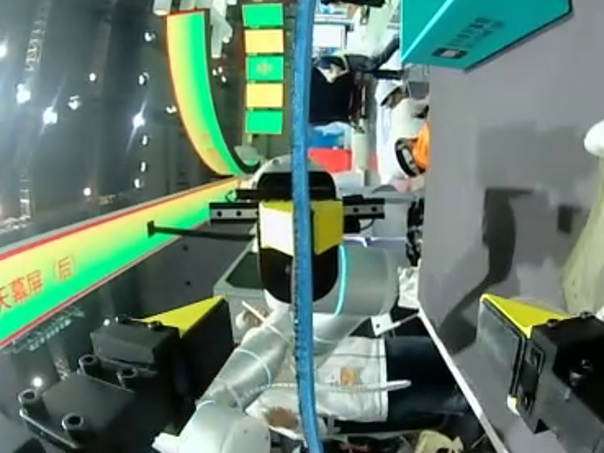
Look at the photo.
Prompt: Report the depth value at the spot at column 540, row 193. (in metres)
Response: approximately 0.367 metres

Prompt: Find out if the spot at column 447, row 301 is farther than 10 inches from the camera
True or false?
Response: true

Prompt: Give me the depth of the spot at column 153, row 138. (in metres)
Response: approximately 7.246 metres

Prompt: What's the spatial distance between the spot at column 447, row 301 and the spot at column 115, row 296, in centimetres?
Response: approximately 735.7 centimetres

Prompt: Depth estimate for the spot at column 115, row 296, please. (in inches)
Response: approximately 257.1 inches

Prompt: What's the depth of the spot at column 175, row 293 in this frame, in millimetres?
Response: approximately 7807 millimetres

